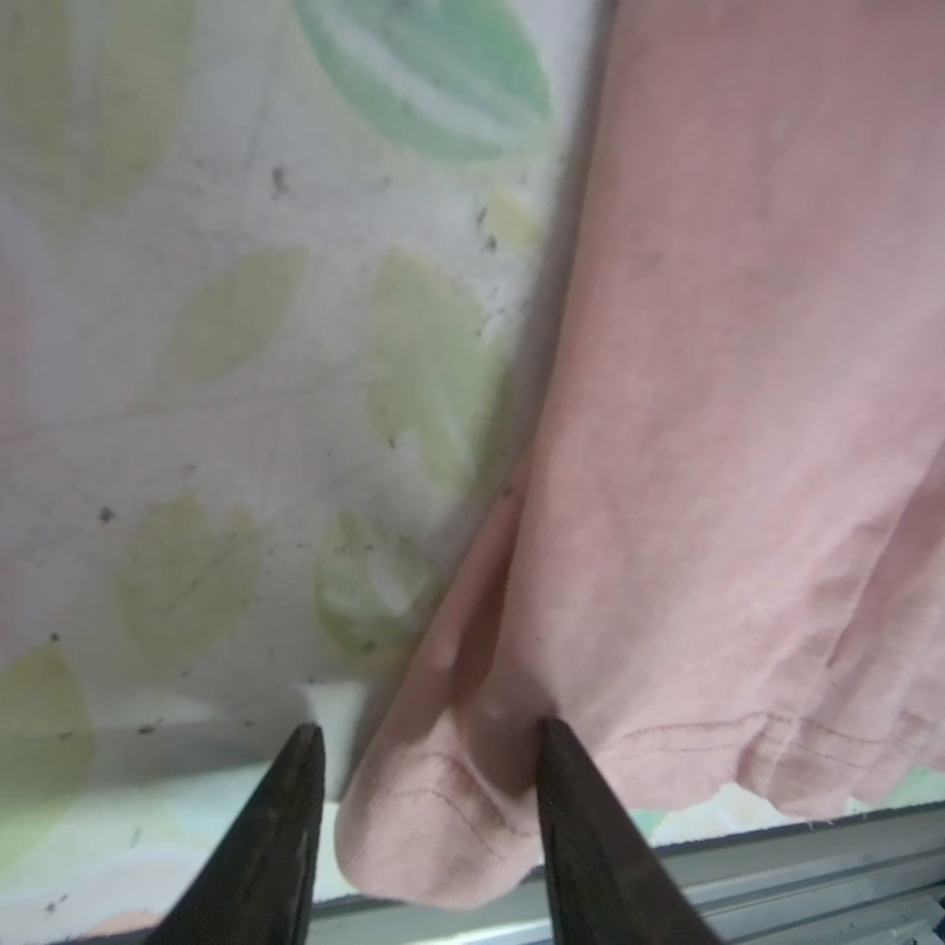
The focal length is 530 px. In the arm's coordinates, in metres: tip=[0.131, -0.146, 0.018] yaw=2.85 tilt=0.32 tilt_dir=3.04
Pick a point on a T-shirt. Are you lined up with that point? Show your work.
T-shirt: pixel (843, 410)
Where the gripper would land: (421, 738)
Offset right in the image ≈ 0.075 m
Offset up in the image ≈ 0.054 m
Image right, in the arm's axes = (cos(yaw), sin(yaw)) = (cos(2.85), sin(2.85)) = (-0.958, 0.287)
Image up, in the arm's axes = (-sin(yaw), cos(yaw)) = (-0.287, -0.958)
Move = offset right * image right + offset up * image up = 0.075 * (-0.958, 0.287) + 0.054 * (-0.287, -0.958) = (-0.087, -0.030) m
New position = tip + move = (0.131, -0.146) + (-0.087, -0.030) = (0.044, -0.176) m
Length of the move = sqrt((-0.087)^2 + (-0.030)^2) = 0.092 m
Lined up (within 0.02 m)? 0.092 >= 0.02, so no
